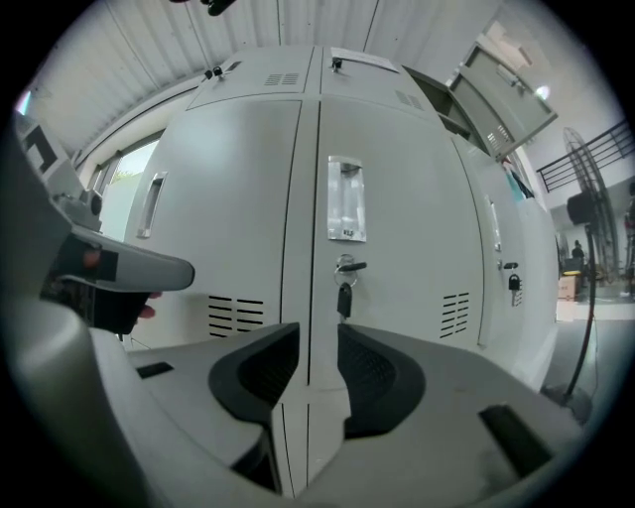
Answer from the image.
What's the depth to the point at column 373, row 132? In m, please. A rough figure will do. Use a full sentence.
The range from the camera to the point at column 373, row 132 is 0.19 m.
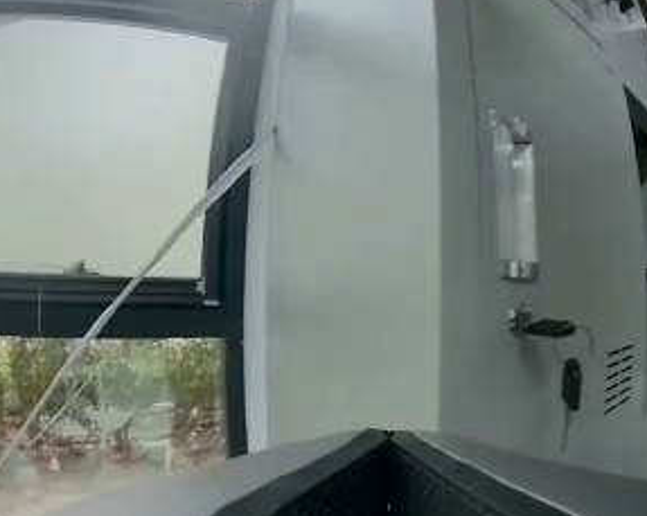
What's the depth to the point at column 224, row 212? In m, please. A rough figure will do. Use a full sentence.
The range from the camera to the point at column 224, row 212 is 0.81 m.
